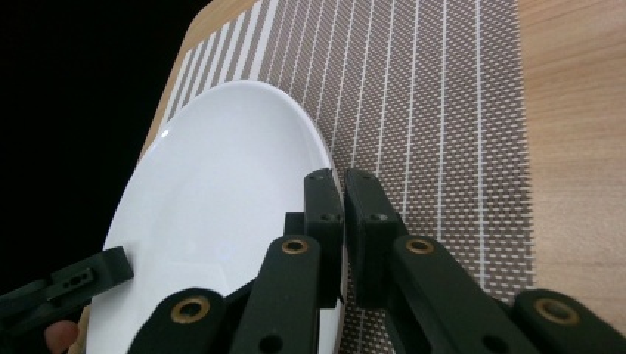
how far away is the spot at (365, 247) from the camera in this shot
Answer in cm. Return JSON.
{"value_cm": 7.3}

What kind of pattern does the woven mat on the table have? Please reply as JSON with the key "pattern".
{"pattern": "stripes"}

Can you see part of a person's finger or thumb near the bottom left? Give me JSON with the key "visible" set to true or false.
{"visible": true}

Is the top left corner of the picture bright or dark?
Very dark, almost black

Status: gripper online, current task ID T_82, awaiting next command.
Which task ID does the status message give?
T_82

